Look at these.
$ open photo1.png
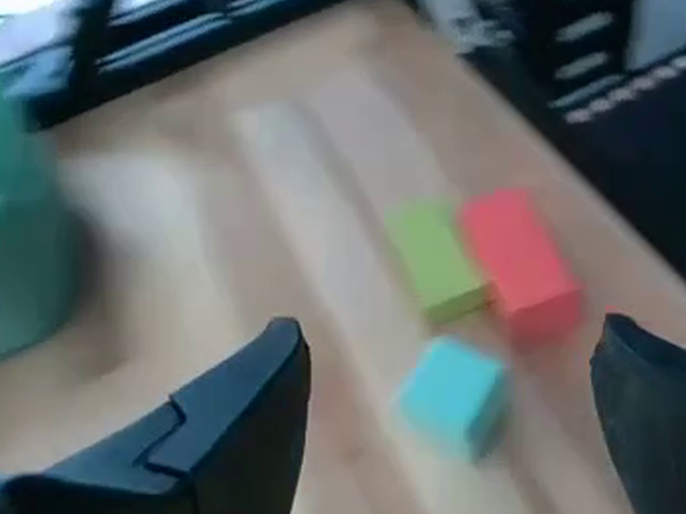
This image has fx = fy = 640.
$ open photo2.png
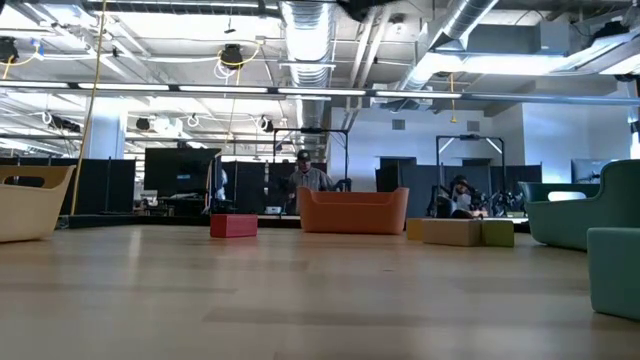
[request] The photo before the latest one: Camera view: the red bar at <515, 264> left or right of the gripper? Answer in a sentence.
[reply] The red bar at <515, 264> lies to the gripper's right.
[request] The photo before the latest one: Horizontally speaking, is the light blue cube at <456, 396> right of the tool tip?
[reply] Yes.
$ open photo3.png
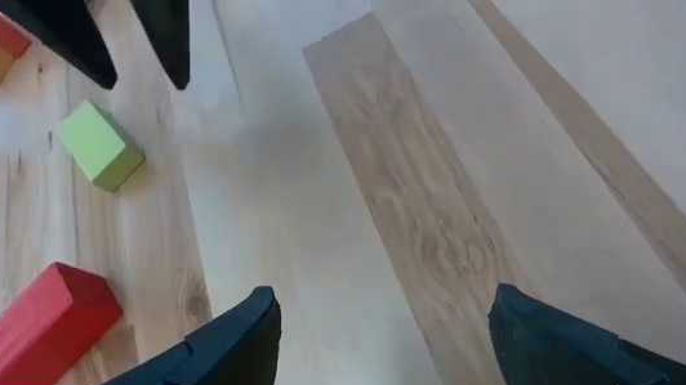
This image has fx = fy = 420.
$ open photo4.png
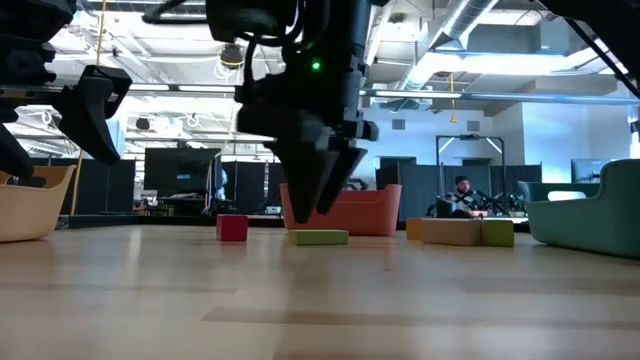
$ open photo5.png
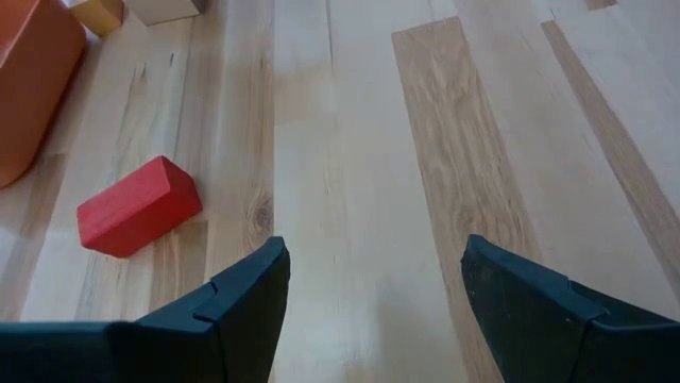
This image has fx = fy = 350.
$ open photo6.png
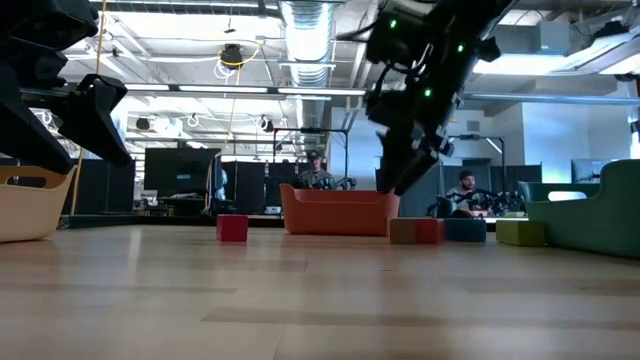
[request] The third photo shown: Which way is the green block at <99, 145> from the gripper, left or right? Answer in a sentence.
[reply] To grasp the green block at <99, 145>, the jaws have to slide left.
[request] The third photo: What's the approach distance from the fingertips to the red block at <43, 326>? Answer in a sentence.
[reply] The approach depth from the fingertips to the red block at <43, 326> is about 67 millimeters.
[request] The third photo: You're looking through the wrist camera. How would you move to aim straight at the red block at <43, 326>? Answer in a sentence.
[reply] Lining the jaws up with the red block at <43, 326> requires a translation of 149 millimeters left and 49 millimeters down.
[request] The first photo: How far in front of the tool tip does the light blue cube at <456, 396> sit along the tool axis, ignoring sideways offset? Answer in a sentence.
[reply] The axial distance from the jaws to the light blue cube at <456, 396> is 103 millimeters.
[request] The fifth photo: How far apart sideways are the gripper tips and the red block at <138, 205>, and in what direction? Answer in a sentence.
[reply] Relative to the jaws, the side-to-side position of the red block at <138, 205> is 127 millimeters left.
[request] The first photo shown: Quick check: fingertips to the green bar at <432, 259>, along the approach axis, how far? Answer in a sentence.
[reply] The approach-axis offset between the TCP and the green bar at <432, 259> is 173 millimeters.
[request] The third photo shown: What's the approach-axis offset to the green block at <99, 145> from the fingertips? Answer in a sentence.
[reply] In the gripper's forward direction, the gap from the tips to the green block at <99, 145> measures 152 millimeters.
